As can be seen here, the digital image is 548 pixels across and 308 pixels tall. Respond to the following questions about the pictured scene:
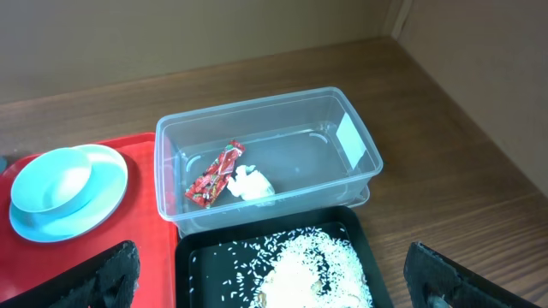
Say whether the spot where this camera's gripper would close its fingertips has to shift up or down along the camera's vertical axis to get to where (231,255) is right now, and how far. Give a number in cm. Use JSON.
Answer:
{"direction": "down", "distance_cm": 11.8}

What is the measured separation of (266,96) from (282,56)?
15.1 centimetres

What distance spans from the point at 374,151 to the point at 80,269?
1.278 feet

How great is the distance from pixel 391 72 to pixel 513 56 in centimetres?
22.9

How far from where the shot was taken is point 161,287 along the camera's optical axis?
390mm

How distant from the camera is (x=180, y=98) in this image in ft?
2.02

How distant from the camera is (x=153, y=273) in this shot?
400 millimetres

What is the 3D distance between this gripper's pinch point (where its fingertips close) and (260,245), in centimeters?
34.7

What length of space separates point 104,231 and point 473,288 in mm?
495

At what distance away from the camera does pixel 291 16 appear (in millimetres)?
640

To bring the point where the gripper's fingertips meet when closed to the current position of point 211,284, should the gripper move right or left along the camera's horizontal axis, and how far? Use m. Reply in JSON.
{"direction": "left", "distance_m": 0.085}

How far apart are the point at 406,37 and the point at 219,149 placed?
56.9 cm

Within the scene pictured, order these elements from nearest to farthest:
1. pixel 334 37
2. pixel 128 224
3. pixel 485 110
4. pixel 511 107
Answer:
pixel 128 224 → pixel 511 107 → pixel 485 110 → pixel 334 37

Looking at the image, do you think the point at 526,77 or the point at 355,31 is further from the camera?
the point at 355,31

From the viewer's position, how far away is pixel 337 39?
0.72 m

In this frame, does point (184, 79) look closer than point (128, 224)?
No

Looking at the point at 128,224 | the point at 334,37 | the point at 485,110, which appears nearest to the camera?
the point at 128,224

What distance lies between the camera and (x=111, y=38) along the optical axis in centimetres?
56.8

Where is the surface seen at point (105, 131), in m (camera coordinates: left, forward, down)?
(0.336, 0.561, -0.044)

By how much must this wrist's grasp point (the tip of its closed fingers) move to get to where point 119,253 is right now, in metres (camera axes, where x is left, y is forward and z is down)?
(0.046, -0.012, -0.004)

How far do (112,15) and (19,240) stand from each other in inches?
16.76

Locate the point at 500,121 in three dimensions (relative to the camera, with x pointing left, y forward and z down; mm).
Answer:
(-442, 531, -62)

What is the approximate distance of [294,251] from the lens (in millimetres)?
418

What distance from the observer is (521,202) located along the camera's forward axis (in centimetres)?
46.9

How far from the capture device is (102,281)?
7.5 cm

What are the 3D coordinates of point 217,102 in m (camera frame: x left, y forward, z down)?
(0.119, 0.609, -0.111)

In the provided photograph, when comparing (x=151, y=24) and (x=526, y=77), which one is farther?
(x=151, y=24)
